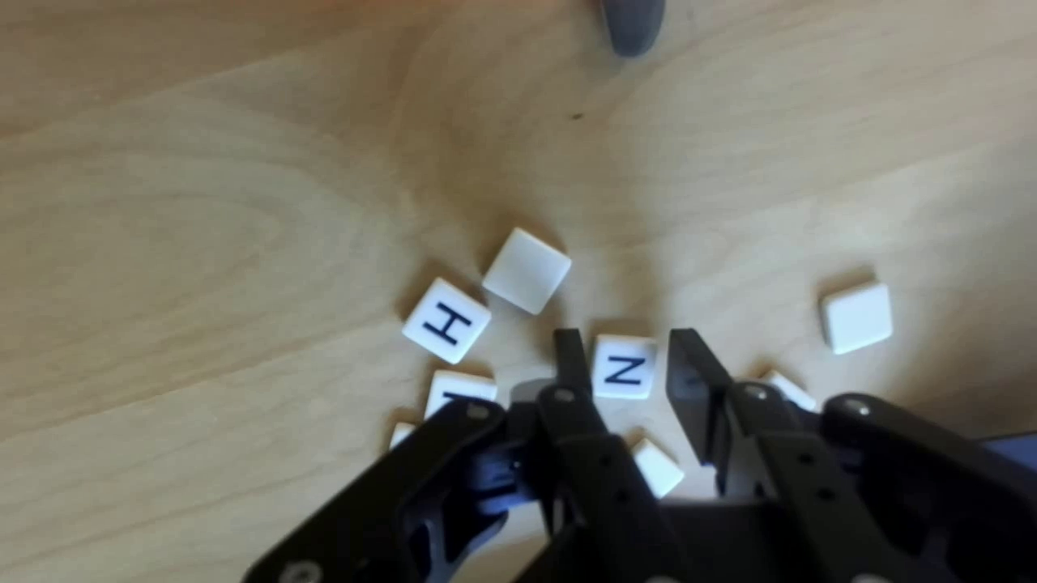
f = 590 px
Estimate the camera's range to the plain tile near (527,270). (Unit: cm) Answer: 16.1
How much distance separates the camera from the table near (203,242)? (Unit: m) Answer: 0.155
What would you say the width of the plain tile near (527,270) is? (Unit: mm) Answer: 19
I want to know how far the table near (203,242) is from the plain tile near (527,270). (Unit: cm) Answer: 8.5
